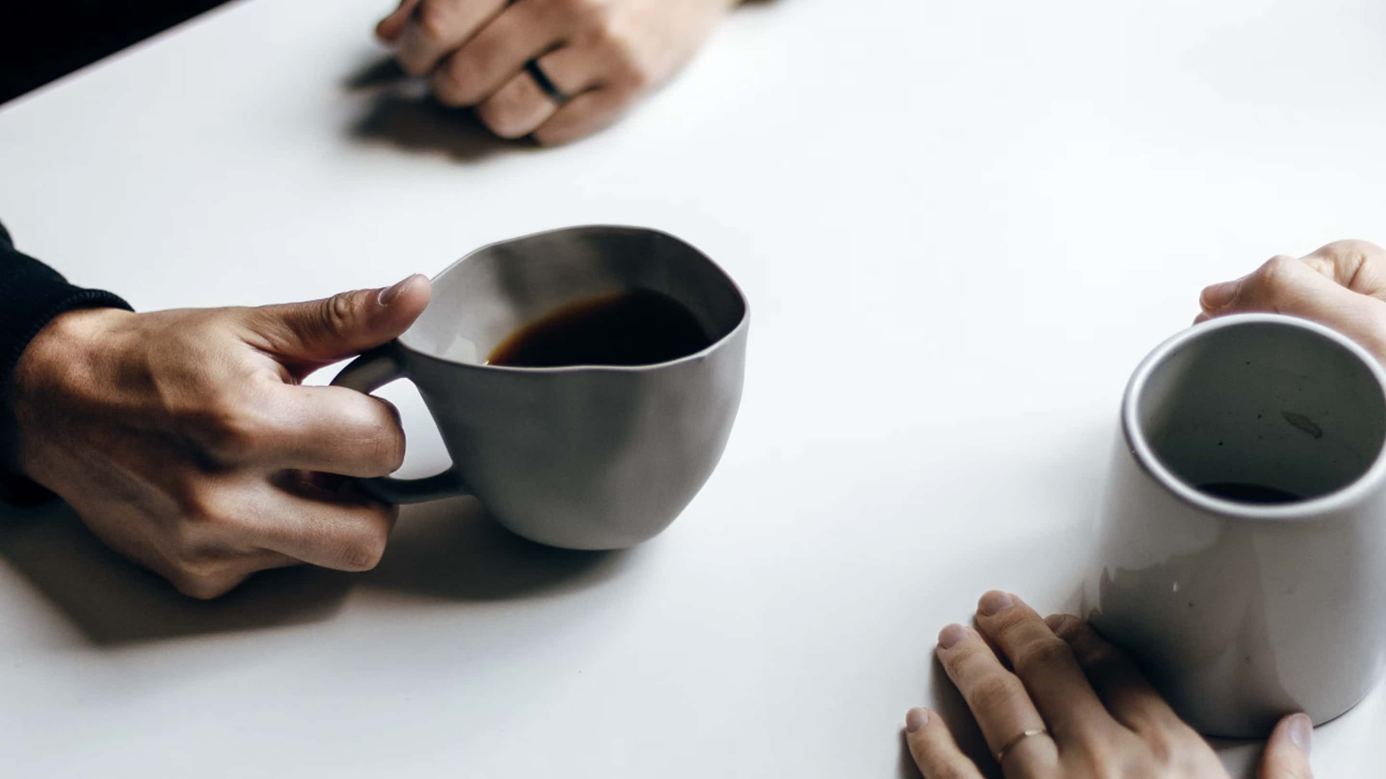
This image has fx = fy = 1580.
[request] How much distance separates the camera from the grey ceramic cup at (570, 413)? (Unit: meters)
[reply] Somewhere near 0.471 m.
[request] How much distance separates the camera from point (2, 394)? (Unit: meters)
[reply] Somewhere near 0.553 m.
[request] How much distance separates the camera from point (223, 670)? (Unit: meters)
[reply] Somewhere near 0.515 m.
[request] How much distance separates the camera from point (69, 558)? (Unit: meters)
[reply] Somewhere near 0.552 m.
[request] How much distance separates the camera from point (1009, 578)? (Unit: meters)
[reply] Somewhere near 0.519 m.
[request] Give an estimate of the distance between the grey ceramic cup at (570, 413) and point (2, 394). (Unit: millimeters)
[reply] Close to 221 mm.
